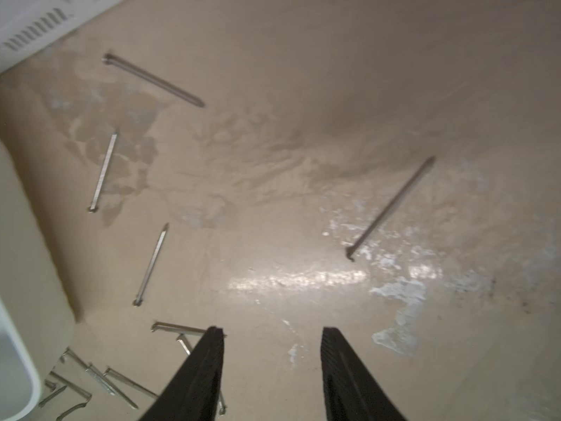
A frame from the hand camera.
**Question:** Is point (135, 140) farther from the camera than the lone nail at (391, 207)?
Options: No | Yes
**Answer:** Yes

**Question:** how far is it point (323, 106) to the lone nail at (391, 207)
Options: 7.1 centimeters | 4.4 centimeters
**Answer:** 7.1 centimeters

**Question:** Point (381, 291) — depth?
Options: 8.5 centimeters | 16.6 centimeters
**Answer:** 16.6 centimeters

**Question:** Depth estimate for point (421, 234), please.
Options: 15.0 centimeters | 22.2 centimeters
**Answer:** 15.0 centimeters

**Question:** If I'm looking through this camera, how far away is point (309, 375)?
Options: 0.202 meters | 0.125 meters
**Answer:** 0.202 meters

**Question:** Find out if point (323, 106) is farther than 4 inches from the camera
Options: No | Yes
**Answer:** Yes

